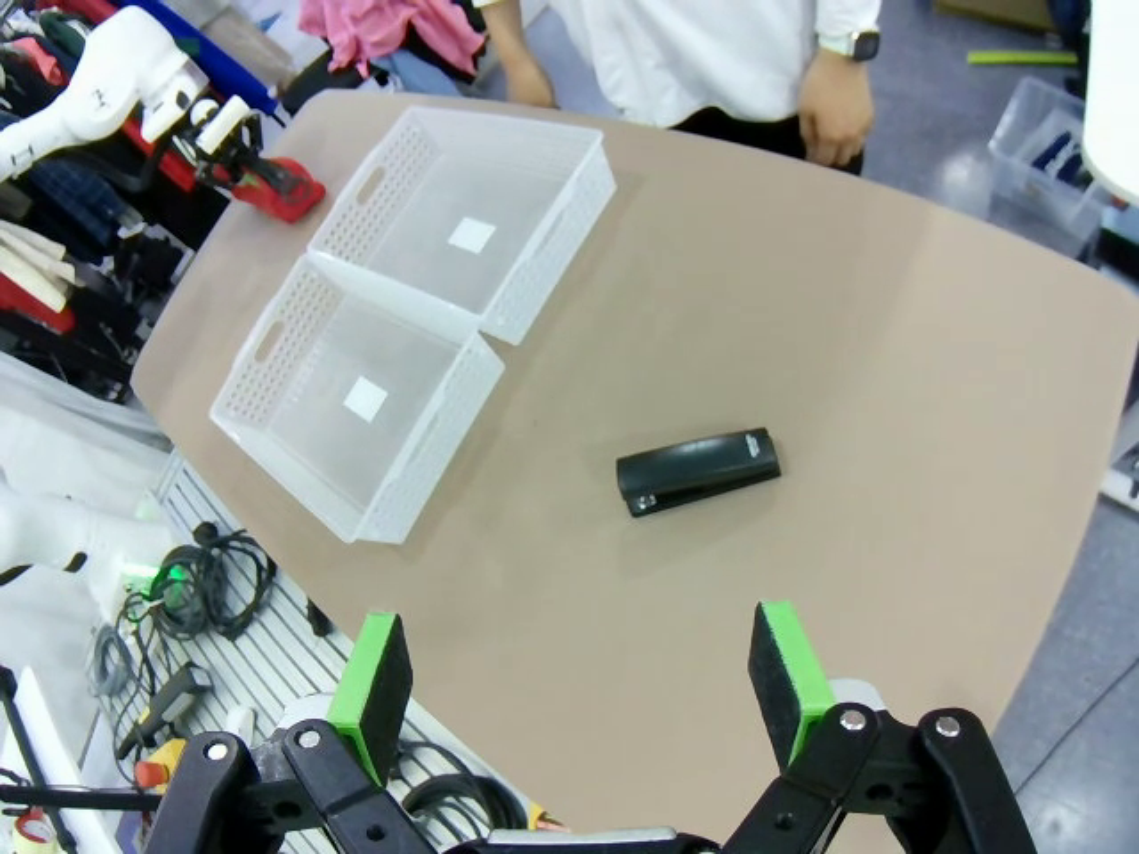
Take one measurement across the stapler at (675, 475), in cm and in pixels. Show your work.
Physical size ≈ 11.4 cm
Opposite edges: (619, 490), (774, 451)
Size in pixels = √((774 − 619)² + (490 − 451)²) = 160 px
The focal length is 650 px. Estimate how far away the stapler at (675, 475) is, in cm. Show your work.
Distance = focal length × physical size / size in pixels = 650 × 11.4 / 160 = 46.3 cm
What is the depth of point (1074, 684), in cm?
96.7
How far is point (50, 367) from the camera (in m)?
2.17
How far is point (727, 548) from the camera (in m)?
0.46
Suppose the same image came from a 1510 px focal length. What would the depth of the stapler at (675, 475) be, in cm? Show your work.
Distance = focal length × physical size / size in pixels = 1510 × 11.4 / 160 = 107.6 cm
